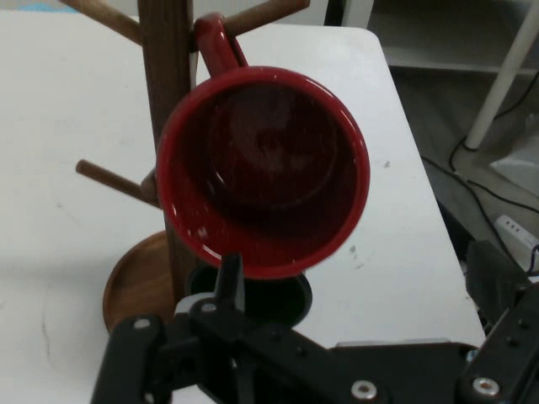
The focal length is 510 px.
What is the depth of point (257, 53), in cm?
69.3
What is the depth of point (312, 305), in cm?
46.2
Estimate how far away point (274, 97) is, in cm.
28.1
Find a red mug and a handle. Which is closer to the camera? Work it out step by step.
Red mug: pixel (263, 172), depth ~ 31.3 cm
Handle: pixel (221, 52), depth ~ 23.5 cm
Compare the depths: 23.5 < 31.3
Closer: handle
